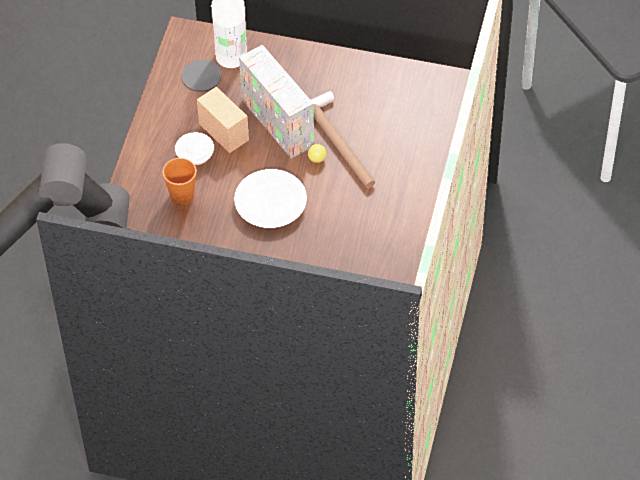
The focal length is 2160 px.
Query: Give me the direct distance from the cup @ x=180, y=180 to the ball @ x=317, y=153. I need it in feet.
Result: about 1.1 ft
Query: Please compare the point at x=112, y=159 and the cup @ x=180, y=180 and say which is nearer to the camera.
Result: the cup @ x=180, y=180
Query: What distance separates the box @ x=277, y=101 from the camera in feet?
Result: about 16.2 ft
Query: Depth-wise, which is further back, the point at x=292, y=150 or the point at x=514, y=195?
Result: the point at x=514, y=195
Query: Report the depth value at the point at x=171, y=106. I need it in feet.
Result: about 16.9 ft
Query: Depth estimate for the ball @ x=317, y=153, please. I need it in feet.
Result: about 16.4 ft
